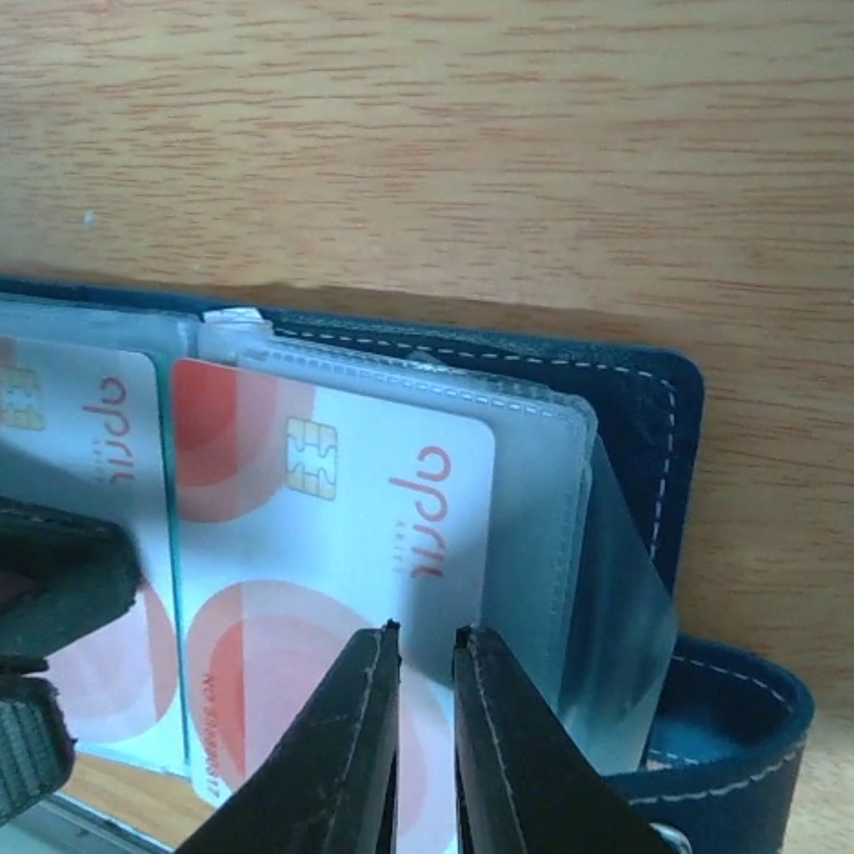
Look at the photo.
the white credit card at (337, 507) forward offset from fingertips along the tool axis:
1.3 centimeters
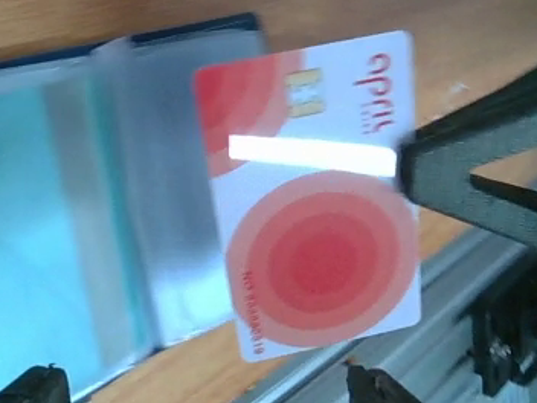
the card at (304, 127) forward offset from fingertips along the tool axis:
6.9 centimeters
